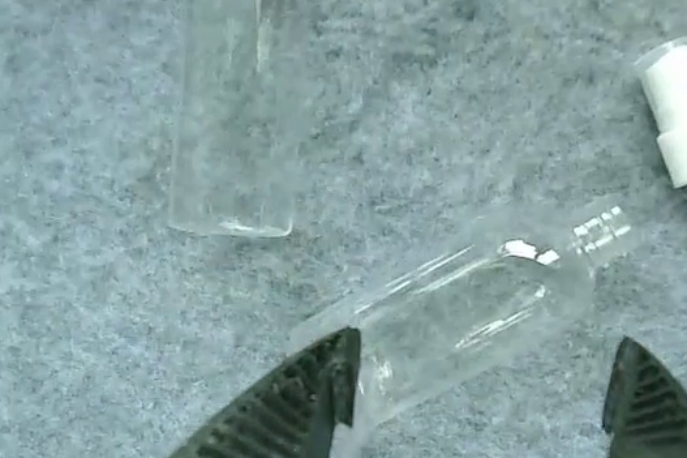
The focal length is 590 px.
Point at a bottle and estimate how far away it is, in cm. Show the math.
Location: (510, 282)
Edges: (439, 256), (500, 364)
Apparent size = sqrt((500 - 439)^2 + (364 - 256)^2) = 124 px
Real size ≈ 4.3 cm
Depth = focal length * real size / apparent size = 590 * 4.3 / 124 = 20.5 cm
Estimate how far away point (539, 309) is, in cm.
20.0
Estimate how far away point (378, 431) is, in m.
0.217
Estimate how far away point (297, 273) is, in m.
0.223
